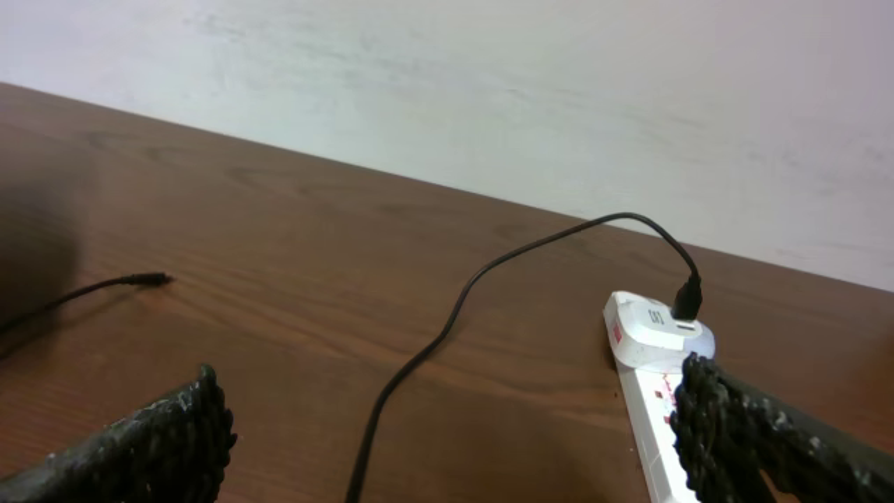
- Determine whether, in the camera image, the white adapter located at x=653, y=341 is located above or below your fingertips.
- above
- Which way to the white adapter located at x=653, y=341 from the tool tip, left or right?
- right
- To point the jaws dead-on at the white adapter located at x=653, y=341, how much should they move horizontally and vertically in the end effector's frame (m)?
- 0.147 m right / 0.120 m down
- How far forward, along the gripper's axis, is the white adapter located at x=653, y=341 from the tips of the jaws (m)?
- 0.192 m
